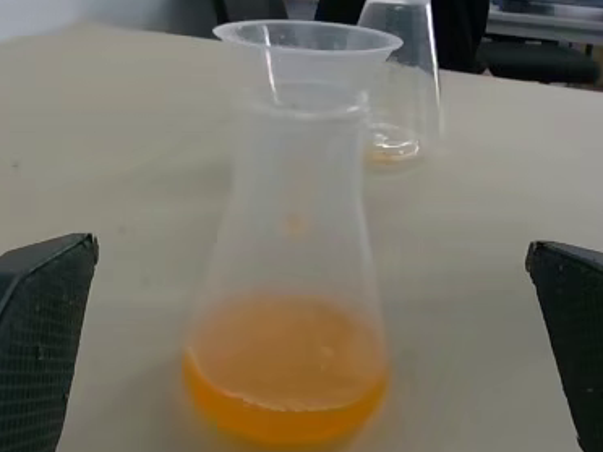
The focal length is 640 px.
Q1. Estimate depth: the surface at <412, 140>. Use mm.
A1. ~498 mm

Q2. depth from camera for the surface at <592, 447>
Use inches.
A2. ~3.3 in

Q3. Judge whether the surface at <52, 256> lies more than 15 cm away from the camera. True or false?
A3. False

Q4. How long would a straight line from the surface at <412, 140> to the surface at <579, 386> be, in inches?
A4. ~16.6 in

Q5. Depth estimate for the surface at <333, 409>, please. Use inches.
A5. ~9.8 in

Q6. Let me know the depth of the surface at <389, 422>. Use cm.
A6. ~25.9 cm

